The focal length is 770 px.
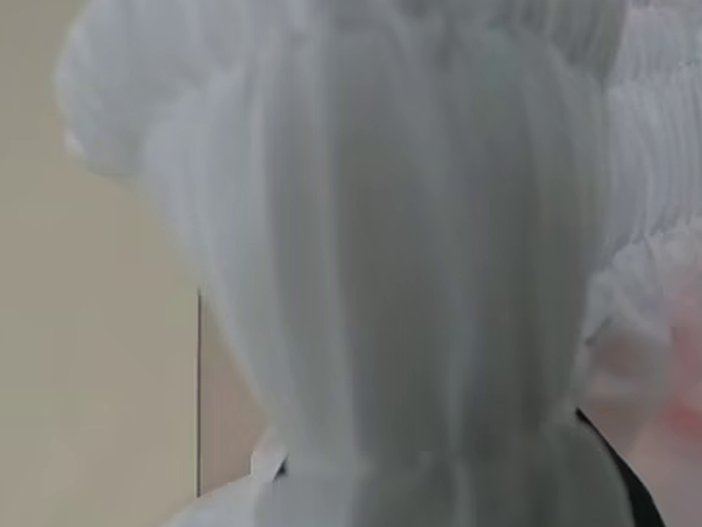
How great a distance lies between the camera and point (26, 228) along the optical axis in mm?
394

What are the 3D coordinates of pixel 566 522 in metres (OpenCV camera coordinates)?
(0.020, 0.025, 0.072)

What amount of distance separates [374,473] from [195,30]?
0.156ft

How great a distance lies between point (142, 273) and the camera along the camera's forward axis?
0.34 meters

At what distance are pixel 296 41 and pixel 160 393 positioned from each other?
254 mm

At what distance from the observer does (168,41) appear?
0.08 metres

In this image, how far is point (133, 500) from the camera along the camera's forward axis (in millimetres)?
285

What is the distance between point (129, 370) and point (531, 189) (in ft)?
0.89

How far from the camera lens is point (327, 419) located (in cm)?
7.3

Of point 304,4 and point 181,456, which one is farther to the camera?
point 181,456

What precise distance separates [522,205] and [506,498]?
0.03 meters

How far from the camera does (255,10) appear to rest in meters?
0.07

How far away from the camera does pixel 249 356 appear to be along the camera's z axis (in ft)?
0.25

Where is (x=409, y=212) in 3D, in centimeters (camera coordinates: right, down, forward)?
(0.5, -0.5, 7.1)

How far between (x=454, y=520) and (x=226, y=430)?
0.22 m

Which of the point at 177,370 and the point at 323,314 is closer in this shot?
the point at 323,314

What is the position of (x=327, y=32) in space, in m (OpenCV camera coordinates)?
(-0.002, -0.021, 0.072)

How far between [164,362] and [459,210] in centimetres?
25.9

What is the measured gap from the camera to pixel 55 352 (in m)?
0.34

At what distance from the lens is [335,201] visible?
7.1 centimetres

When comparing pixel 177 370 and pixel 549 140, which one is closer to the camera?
pixel 549 140
